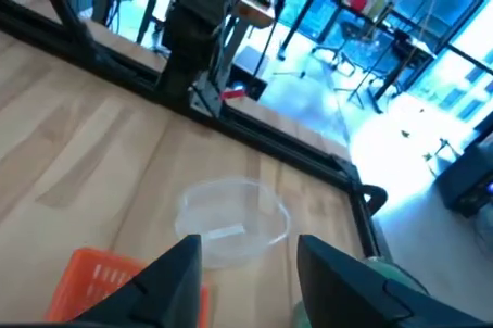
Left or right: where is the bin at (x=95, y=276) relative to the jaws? left
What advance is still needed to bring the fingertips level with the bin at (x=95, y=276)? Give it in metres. 0.147
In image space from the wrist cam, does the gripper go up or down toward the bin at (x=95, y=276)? down
